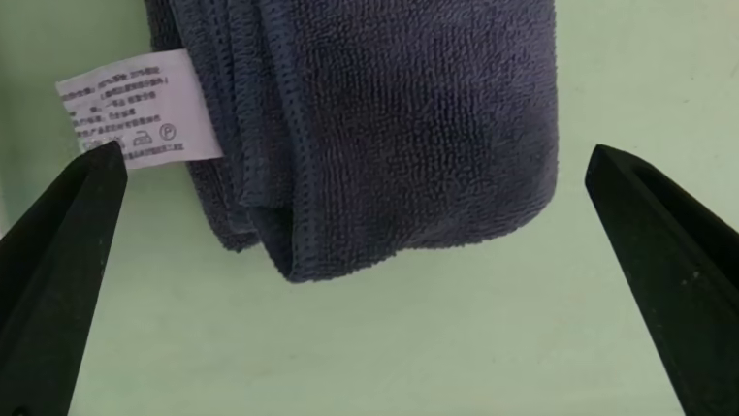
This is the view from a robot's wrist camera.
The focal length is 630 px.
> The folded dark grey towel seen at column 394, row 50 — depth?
approximately 13.1cm
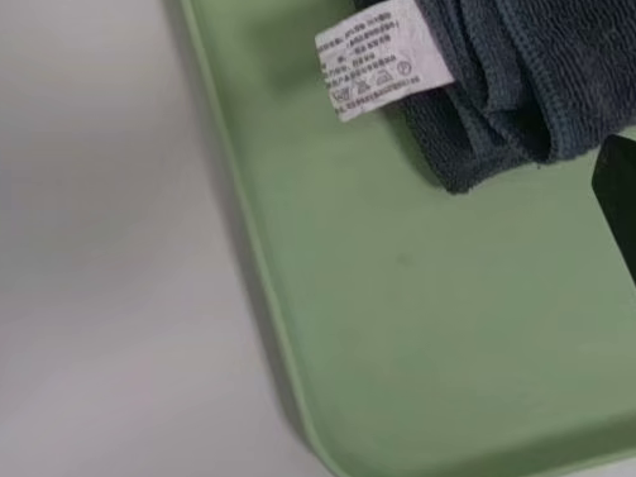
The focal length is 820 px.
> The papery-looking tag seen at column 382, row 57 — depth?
approximately 21.3cm
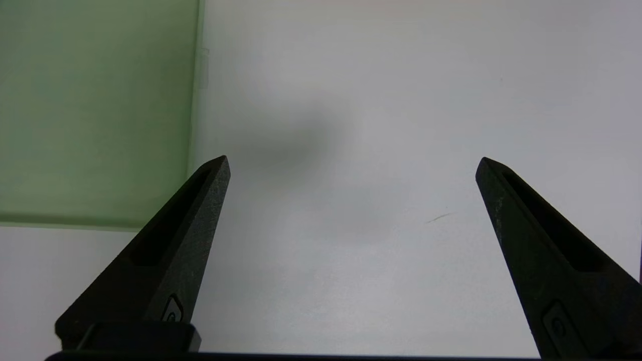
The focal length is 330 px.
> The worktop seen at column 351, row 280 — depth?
approximately 26.1cm
